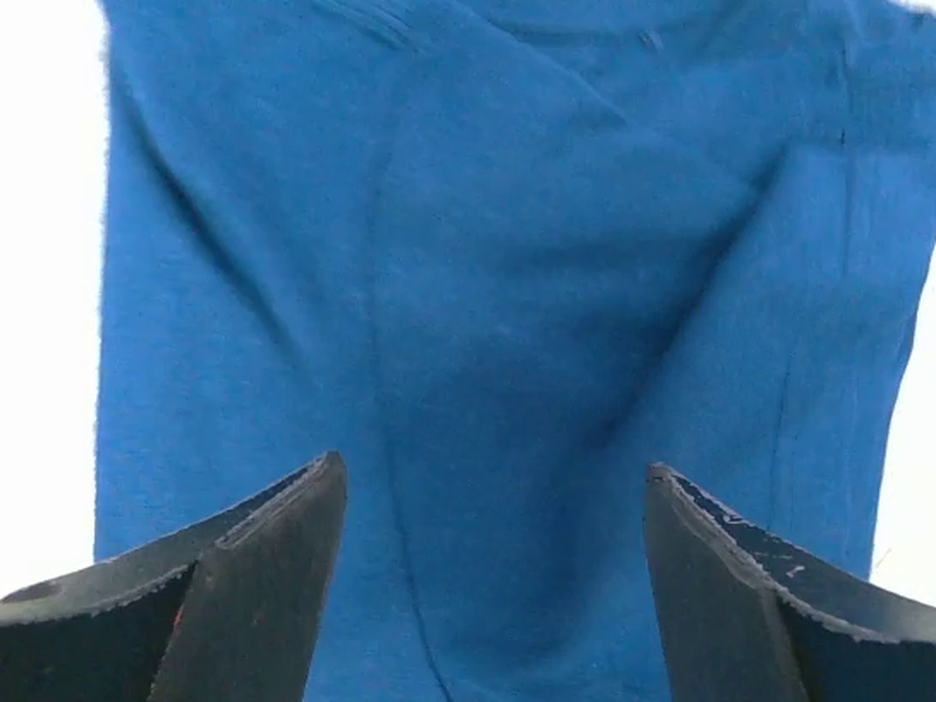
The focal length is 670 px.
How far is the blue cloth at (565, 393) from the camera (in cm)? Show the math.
Actual size ≈ 23.8 cm
Edge pixels: (100, 393), (895, 393)
Size in pixels = 895 - 100 = 795 px
Depth = focal length × actual size / size in pixels = 670 × 23.8 / 795 = 20.1 cm
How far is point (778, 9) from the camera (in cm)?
20.1
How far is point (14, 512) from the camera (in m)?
0.178
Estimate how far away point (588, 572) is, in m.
0.201
